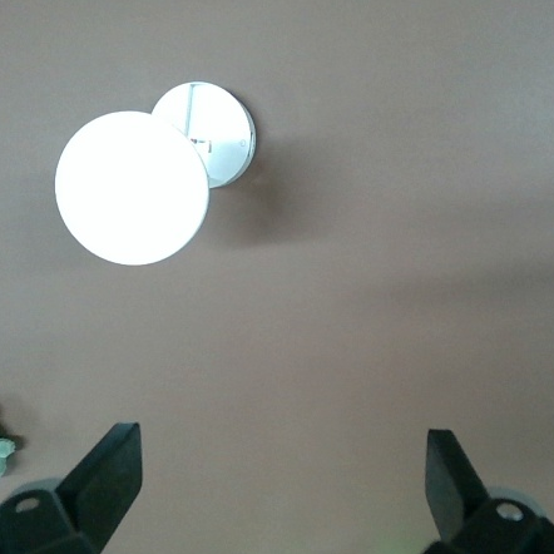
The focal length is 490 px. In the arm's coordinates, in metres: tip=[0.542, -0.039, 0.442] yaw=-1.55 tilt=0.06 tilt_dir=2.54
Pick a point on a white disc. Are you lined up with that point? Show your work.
White disc: pixel (130, 179)
Going straight down, the gripper lands at: (320, 273)
Gap right in the image ≈ -0.137 m
Gap up in the image ≈ 0.107 m
Image right, in the arm's axes = (cos(yaw), sin(yaw)) = (cos(-1.55), sin(-1.55)) = (0.021, -1.000)
Image up, in the arm's axes = (-sin(yaw), cos(yaw)) = (1.000, 0.021)
Move = gap right × image right + gap up × image up = -0.137 × (0.021, -1.000) + 0.107 × (1.000, 0.021) = (0.104, 0.139) m
New position = tip + move = (0.542, -0.039) + (0.104, 0.139) = (0.646, 0.100) m
Distance to move = √(0.104² + 0.139²) = 0.174 m
Lined up (within 0.02 m)? 0.174 ≥ 0.02, so no
